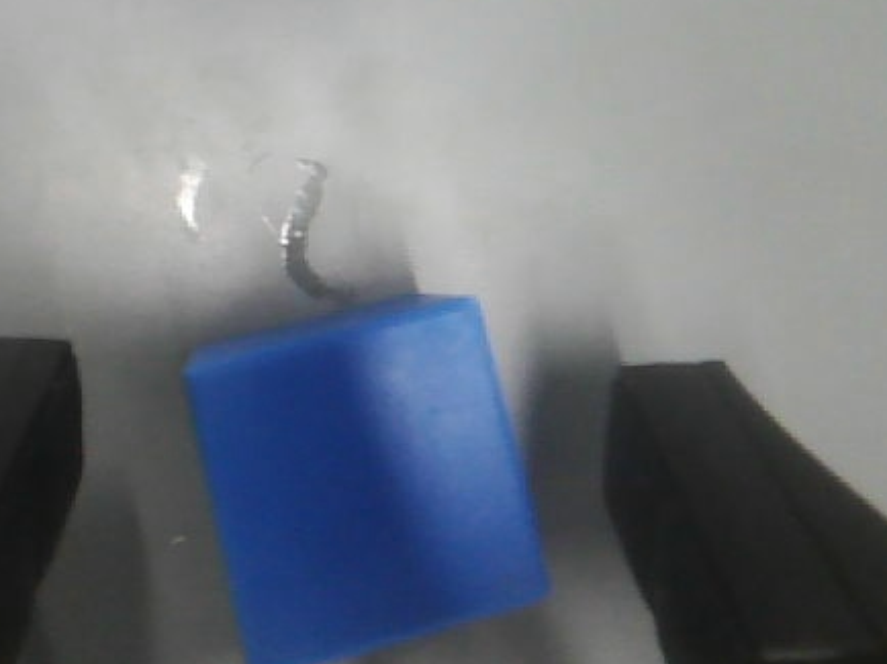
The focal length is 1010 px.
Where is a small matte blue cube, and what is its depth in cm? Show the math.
Position in the image: (356, 440)
Opposite edges: (322, 319), (402, 638)
Size in the image = √((402 - 322)² + (638 - 319)²) = 329 px
Physical size ≈ 3.6 cm
Distance = focal length × physical size / size in the image = 1010 × 3.6 / 329 = 11.1 cm
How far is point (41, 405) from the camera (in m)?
0.10
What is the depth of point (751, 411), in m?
0.10
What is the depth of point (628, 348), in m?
0.15
